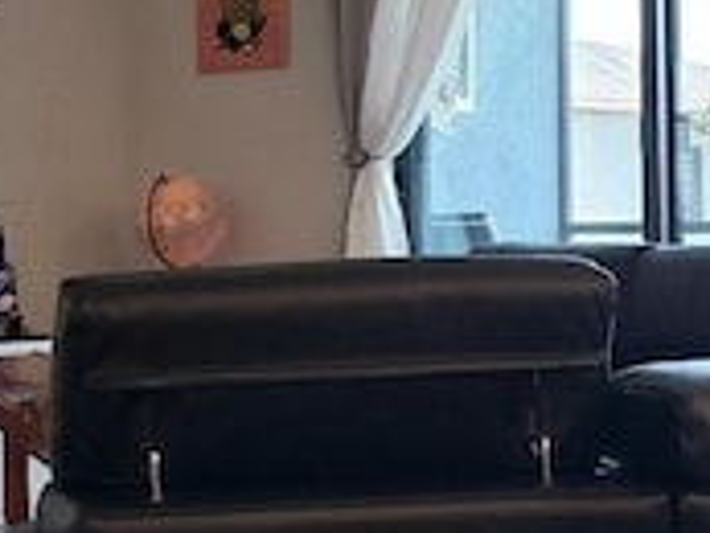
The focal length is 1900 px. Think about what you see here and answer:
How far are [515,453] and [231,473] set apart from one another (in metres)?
0.35

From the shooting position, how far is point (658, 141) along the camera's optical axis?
211 inches

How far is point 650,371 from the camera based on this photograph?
244cm

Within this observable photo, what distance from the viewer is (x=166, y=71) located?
245 inches

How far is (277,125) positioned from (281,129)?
0.02 metres

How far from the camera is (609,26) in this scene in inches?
216

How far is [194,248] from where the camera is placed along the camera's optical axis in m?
5.94

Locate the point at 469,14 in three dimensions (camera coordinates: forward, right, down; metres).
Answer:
(5.64, 0.33, -0.74)

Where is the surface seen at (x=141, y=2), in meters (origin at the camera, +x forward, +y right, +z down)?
(6.27, -0.71, -0.88)

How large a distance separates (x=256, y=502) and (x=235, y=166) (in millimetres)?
3949

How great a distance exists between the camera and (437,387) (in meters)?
2.26

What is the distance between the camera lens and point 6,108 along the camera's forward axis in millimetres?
5868

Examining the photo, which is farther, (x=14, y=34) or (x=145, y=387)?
(x=14, y=34)

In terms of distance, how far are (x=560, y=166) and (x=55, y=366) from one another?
3556 mm

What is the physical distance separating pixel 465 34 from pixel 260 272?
362 cm

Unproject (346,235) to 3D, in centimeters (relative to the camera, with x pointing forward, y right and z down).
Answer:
(579, -3, -9)

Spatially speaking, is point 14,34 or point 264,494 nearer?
point 264,494

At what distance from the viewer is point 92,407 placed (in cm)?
215

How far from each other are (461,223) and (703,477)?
3497mm

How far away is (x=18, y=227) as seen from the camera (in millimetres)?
5919
